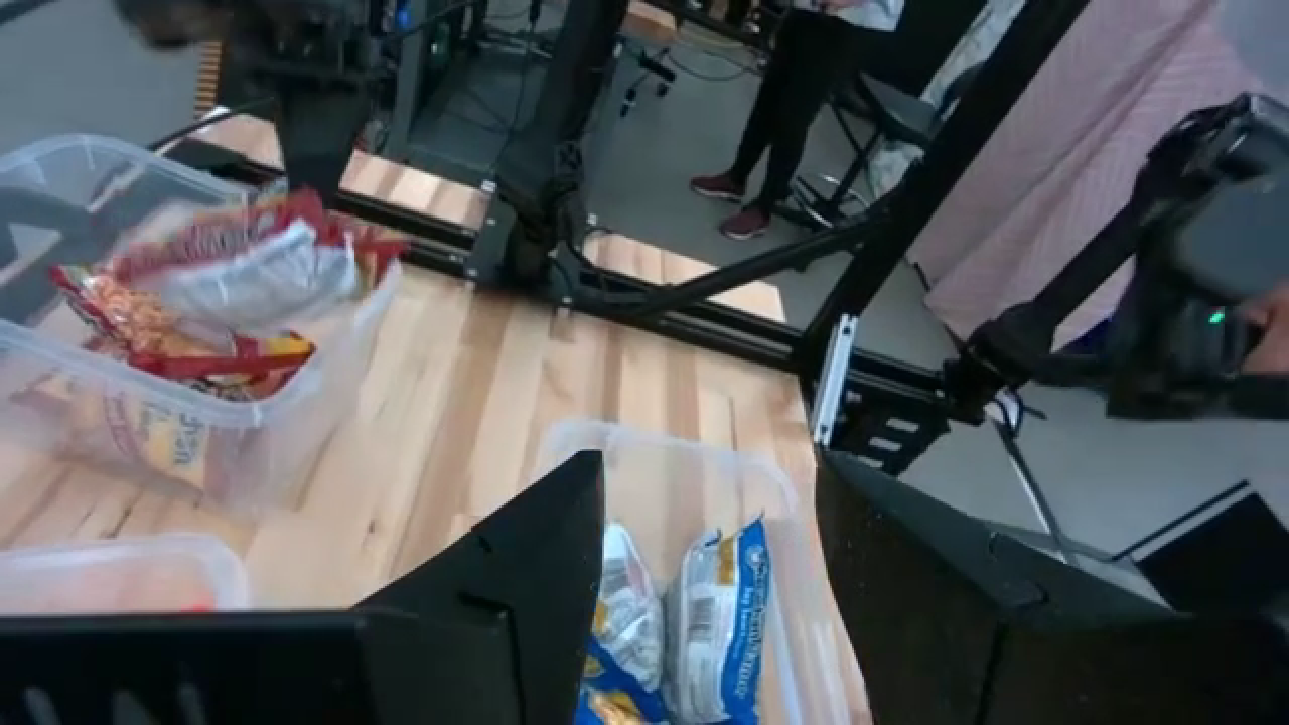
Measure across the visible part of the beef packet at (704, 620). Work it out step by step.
Actual span ≈ 6.9 cm
Edges: (668, 619), (765, 624)
Span in pixels = sqrt((765 - 668)^2 + (624 - 619)^2) = 97 px
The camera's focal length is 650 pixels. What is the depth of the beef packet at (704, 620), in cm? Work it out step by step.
Depth = focal length * actual span / span in pixels = 650 * 6.9 / 97 = 46.2 cm
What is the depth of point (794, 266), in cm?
75.2
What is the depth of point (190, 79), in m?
2.156
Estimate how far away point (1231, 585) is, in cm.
190.9
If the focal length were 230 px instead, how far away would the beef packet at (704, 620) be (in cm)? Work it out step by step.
Depth = focal length * actual span / span in pixels = 230 * 6.9 / 97 = 16.4 cm
